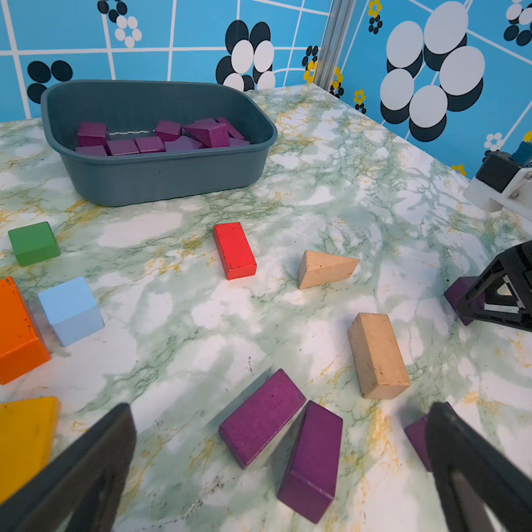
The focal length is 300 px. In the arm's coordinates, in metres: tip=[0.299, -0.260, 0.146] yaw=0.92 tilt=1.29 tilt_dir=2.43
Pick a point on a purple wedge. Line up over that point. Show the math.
Purple wedge: pixel (455, 291)
Where the gripper would land: (229, 500)
Error right in the image ~ 0.232 m
Error up in the image ~ 0.176 m
Image right, in the arm's axes = (cos(yaw), sin(yaw)) = (cos(0.92), sin(0.92)) = (0.606, 0.796)
Image up, in the arm's axes = (-sin(yaw), cos(yaw)) = (-0.796, 0.606)
Move = error right * image right + error up * image up = 0.232 * (0.606, 0.796) + 0.176 * (-0.796, 0.606) = (0.000, 0.291) m
Goal = tip + move = (0.299, -0.260) + (0.000, 0.291) = (0.299, 0.031) m
Length of the move = sqrt(0.000**2 + 0.291**2) = 0.291 m
Lined up before the move (within 0.02 m)? 0.291 >= 0.02, so no
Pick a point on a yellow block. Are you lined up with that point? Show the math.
Yellow block: pixel (13, 455)
Where the gripper would land: (229, 500)
Error right in the image ~ -0.123 m
Error up in the image ~ 0.013 m
Image right, in the arm's axes = (cos(yaw), sin(yaw)) = (cos(0.92), sin(0.92)) = (0.606, 0.796)
Image up, in the arm's axes = (-sin(yaw), cos(yaw)) = (-0.796, 0.606)
Move = error right * image right + error up * image up = -0.123 * (0.606, 0.796) + 0.013 * (-0.796, 0.606) = (-0.085, -0.090) m
Goal = tip + move = (0.299, -0.260) + (-0.085, -0.090) = (0.214, -0.350) m
Length of the move = sqrt((-0.085)**2 + (-0.090)**2) = 0.124 m
Lined up (within 0.02 m)? 0.124 >= 0.02, so no
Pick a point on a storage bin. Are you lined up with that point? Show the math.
Storage bin: pixel (165, 179)
Where the gripper would land: (229, 500)
Error right in the image ~ -0.099 m
Error up in the image ~ 0.247 m
Image right, in the arm's axes = (cos(yaw), sin(yaw)) = (cos(0.92), sin(0.92)) = (0.606, 0.796)
Image up, in the arm's axes = (-sin(yaw), cos(yaw)) = (-0.796, 0.606)
Move = error right * image right + error up * image up = -0.099 * (0.606, 0.796) + 0.247 * (-0.796, 0.606) = (-0.257, 0.071) m
Goal = tip + move = (0.299, -0.260) + (-0.257, 0.071) = (0.042, -0.189) m
Length of the move = sqrt((-0.257)**2 + 0.071**2) = 0.267 m
Lined up (within 0.02 m)? 0.267 >= 0.02, so no
